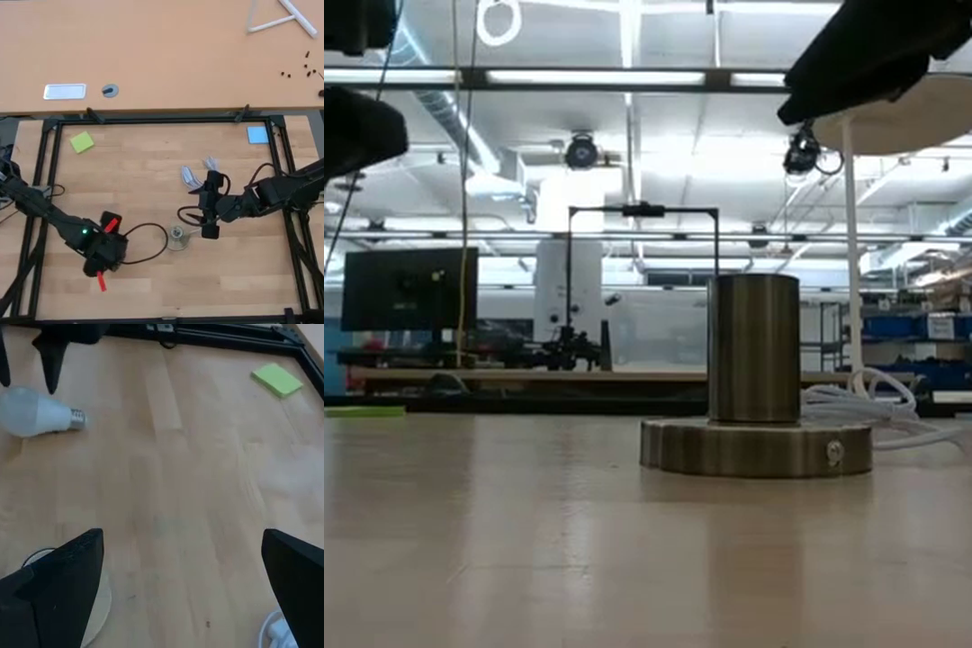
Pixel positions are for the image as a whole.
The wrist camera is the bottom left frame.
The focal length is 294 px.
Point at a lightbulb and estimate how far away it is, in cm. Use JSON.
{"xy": [37, 413], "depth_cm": 32.1}
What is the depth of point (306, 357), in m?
0.600
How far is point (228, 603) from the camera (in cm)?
30.0
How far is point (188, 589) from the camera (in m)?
0.300
